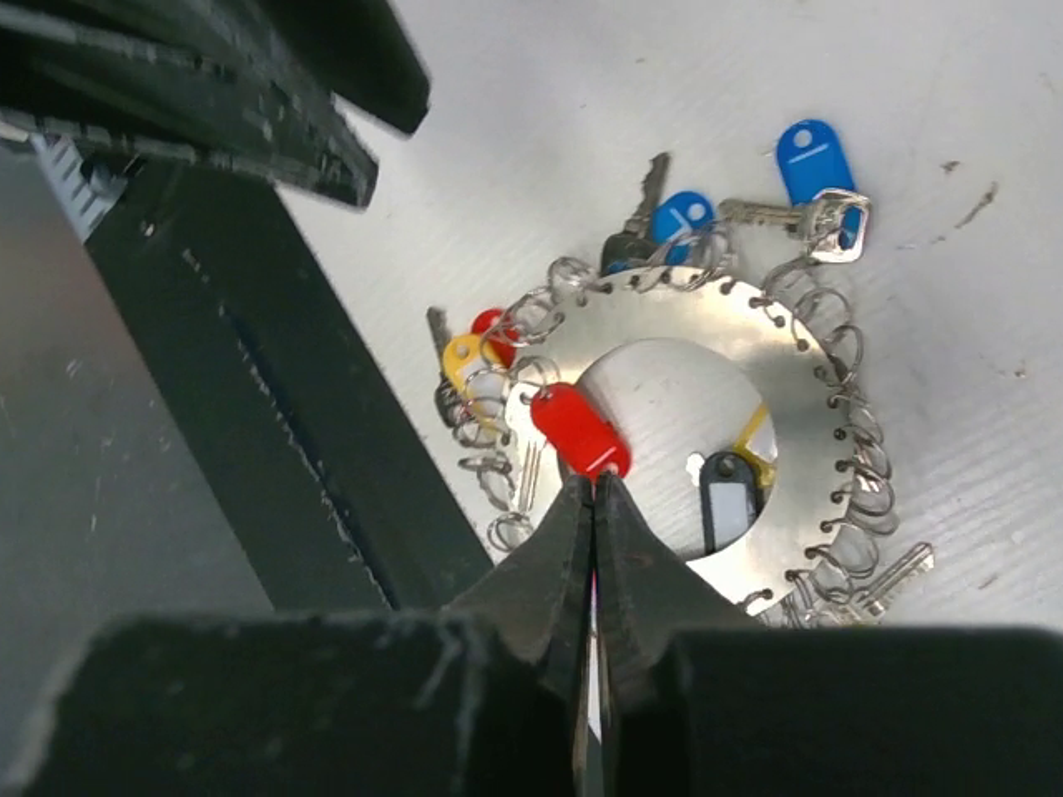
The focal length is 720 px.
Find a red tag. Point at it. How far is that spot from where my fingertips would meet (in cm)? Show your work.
Where the fingertips would meet: at (594, 491), depth ~ 14.9 cm
Red tag: at (582, 435), depth ~ 27.8 cm
Ahead = object depth - fingertip depth = 27.8 - 14.9 = 12.9 cm
Right of the fingertips ~ -0.6 cm
Down from the fingertips ~ -0.6 cm
Distance = sqrt(ahead**2 + right**2 + down**2) = sqrt(12.9**2 + (-0.6)**2 + (-0.6)**2) = 12.9 cm
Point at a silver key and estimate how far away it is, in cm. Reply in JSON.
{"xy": [813, 220], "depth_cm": 25.1}
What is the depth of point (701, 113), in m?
0.264
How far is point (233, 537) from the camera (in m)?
0.370
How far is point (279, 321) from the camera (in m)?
0.346
